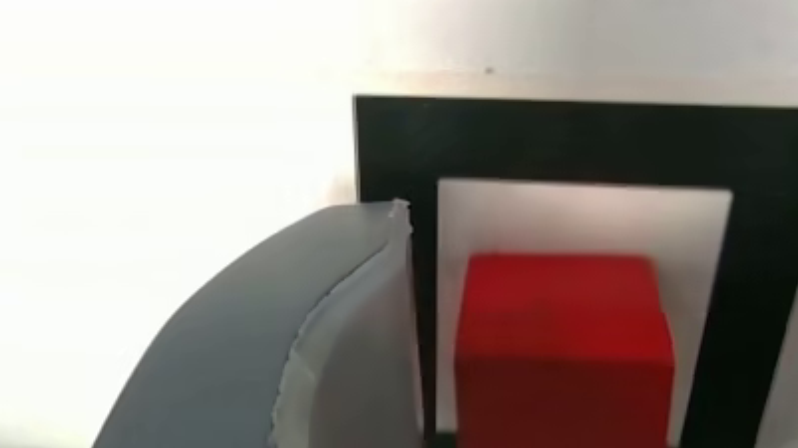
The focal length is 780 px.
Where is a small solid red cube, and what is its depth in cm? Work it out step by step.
Position in the image: (566, 349)
Endpoints: (456, 383), (671, 383)
Size in pixels = 671 - 456 = 215 px
Real size ≈ 4.0 cm
Distance from the camera = focal length * real size / size in pixels = 780 * 4.0 / 215 = 14.5 cm
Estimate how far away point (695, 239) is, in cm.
16.7
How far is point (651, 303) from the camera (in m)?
0.156
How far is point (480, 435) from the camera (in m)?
0.155
